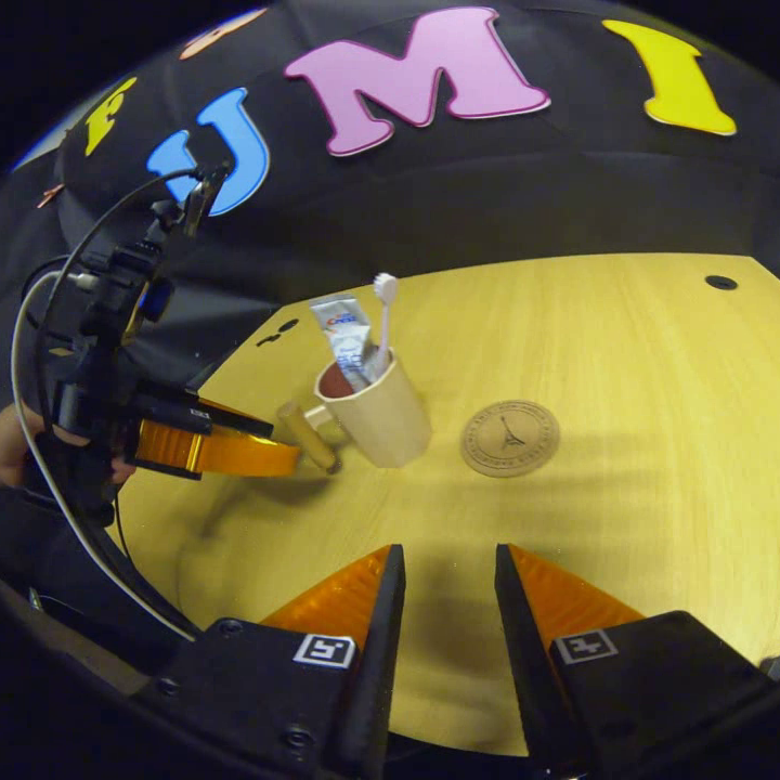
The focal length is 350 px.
farthest of the round coaster at pixel (509,442) and the toothbrush at pixel (384,283)	round coaster
the round coaster at pixel (509,442) width (real) (inches)	3.3
